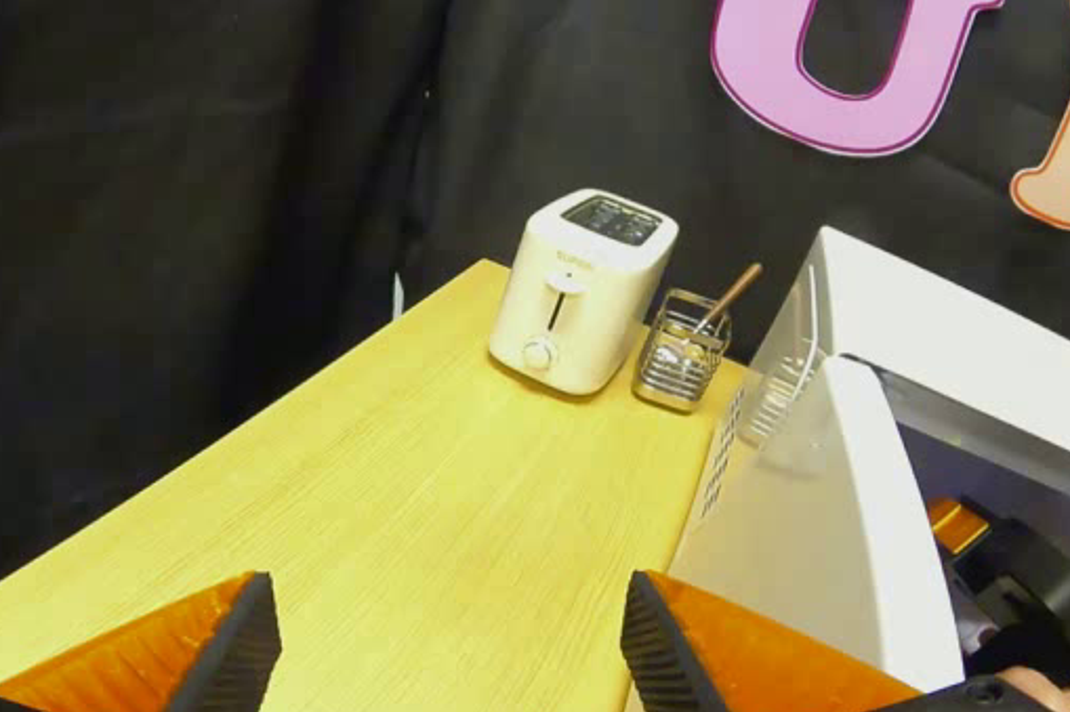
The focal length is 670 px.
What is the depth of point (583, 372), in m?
0.55
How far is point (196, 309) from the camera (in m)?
0.59
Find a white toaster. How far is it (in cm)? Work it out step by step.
Position in the image: (591, 255)
Opposite edges: (513, 262), (642, 315)
Size in the image = √((642 - 513)² + (315 - 262)²) = 139 px
Physical size ≈ 11.7 cm
Distance = focal length × physical size / size in the image = 670 × 11.7 / 139 = 56.4 cm
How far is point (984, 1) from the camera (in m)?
0.48
